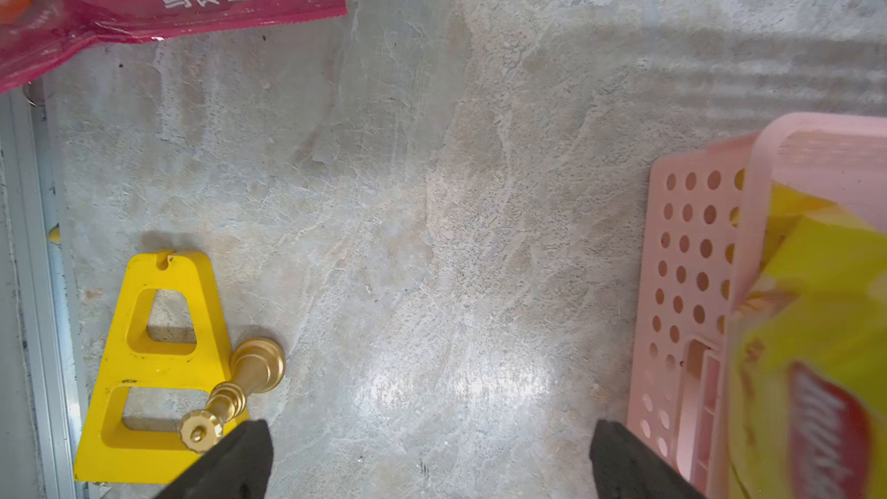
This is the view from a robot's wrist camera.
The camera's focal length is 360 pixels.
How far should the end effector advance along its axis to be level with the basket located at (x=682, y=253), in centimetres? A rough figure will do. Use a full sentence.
For the fingertips to be even with the basket located at (x=682, y=253), the arm must advance 10 centimetres.
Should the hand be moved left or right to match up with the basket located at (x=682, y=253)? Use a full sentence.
With the gripper as reference, the basket located at (x=682, y=253) sits to the right.
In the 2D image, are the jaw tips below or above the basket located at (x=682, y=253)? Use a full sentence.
In the 2D image, the jaw tips are below the basket located at (x=682, y=253).
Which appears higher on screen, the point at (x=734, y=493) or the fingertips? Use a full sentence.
The fingertips are higher in the picture.
